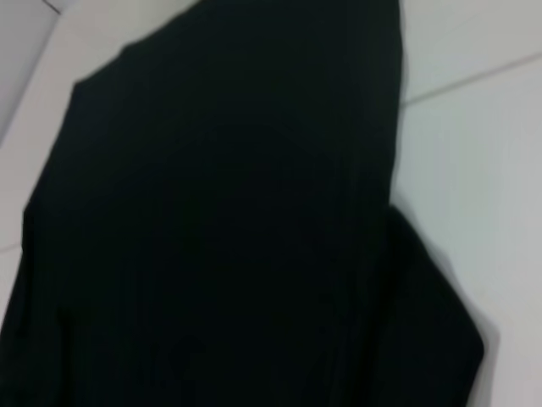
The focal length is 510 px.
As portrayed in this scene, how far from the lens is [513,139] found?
11.75 inches

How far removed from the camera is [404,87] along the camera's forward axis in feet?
1.214

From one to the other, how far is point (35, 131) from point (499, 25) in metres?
0.712

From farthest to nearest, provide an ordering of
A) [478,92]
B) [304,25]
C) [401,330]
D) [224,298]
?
[304,25]
[224,298]
[478,92]
[401,330]

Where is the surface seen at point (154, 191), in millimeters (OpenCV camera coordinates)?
(-121, -14, 510)

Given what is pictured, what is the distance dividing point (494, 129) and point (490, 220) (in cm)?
6.1

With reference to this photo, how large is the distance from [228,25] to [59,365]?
0.387 metres

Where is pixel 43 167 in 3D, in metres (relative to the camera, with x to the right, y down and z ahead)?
(-0.319, -0.052, 0.711)

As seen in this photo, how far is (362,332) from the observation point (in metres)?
0.296

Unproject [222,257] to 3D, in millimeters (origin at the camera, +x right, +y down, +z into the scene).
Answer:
(-42, 41, 402)

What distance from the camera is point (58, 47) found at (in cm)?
95.1

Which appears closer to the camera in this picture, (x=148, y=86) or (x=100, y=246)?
(x=100, y=246)

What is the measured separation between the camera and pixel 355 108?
0.388 meters

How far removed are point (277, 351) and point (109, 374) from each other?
0.168 m

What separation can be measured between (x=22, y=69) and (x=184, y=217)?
69.6cm

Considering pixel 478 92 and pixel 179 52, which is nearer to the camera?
pixel 478 92

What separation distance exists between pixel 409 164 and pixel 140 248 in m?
0.265

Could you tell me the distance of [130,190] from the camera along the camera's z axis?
1.769 ft

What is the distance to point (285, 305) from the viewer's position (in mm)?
340

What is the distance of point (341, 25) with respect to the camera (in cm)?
44.6

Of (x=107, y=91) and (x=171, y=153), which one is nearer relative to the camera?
(x=171, y=153)

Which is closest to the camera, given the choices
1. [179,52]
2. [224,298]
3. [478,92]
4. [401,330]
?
[401,330]

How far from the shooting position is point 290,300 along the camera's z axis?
339mm
